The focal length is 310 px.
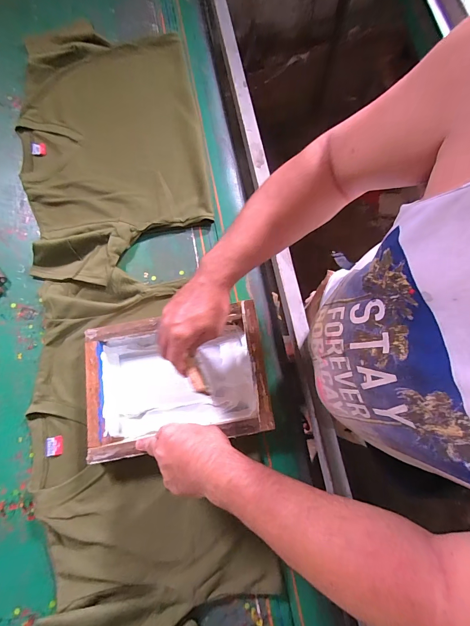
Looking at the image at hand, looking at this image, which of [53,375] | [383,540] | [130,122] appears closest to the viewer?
[383,540]

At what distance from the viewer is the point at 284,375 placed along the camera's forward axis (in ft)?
1.869

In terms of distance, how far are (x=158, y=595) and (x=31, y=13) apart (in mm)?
1301

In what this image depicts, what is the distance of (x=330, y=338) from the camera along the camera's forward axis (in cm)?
41.6

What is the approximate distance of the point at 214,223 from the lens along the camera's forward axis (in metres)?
0.634

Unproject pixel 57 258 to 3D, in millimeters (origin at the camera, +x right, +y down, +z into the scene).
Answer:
(-352, -109, 618)

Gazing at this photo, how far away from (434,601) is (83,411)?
531mm

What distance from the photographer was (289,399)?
563mm

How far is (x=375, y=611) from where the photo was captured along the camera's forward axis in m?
0.268

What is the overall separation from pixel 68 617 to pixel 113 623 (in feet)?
0.230

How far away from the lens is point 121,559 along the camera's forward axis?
0.492 metres

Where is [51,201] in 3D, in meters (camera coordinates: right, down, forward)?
(-0.386, -0.236, 0.654)

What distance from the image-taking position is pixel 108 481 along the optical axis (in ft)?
1.728

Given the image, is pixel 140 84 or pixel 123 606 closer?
pixel 123 606

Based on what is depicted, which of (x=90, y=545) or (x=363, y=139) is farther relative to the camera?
(x=90, y=545)

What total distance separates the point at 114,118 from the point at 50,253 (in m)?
0.337

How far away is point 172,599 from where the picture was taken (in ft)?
1.548

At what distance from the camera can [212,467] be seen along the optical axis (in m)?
0.363

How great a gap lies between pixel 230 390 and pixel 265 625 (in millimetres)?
347

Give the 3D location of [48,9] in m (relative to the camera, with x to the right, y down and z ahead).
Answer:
(-0.476, -0.774, 0.791)

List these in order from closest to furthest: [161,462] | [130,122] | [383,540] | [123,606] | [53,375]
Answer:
[383,540]
[161,462]
[123,606]
[53,375]
[130,122]

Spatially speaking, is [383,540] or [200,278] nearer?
[383,540]

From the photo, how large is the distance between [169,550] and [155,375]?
0.274 meters
